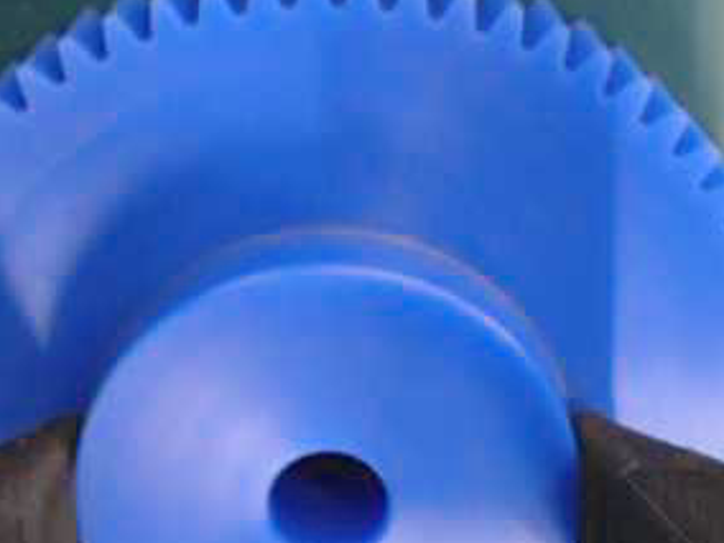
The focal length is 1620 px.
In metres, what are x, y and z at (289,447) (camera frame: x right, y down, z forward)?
(-0.007, 0.017, 0.152)

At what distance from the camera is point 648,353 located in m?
0.16

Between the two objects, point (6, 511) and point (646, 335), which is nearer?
point (6, 511)

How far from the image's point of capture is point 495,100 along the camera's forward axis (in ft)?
0.51

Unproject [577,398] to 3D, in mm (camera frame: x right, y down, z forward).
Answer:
(22, 13, 164)

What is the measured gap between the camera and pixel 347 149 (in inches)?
6.14

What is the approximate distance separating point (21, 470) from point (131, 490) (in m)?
0.01

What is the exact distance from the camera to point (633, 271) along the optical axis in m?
0.16

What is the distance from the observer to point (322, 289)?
0.15 m

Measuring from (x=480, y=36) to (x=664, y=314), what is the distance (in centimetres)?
3.3

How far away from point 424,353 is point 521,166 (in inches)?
0.86

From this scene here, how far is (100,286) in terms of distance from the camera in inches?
6.28

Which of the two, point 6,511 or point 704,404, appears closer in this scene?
point 6,511

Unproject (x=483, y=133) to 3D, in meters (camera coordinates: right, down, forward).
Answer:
(0.012, -0.013, 0.156)

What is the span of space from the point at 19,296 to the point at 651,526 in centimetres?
6.7

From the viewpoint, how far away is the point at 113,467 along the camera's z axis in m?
0.15

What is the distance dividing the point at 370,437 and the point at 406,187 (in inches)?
0.96

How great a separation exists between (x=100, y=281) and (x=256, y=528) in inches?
1.13

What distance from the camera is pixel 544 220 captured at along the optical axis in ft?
0.52

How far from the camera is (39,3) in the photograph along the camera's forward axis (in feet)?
0.55
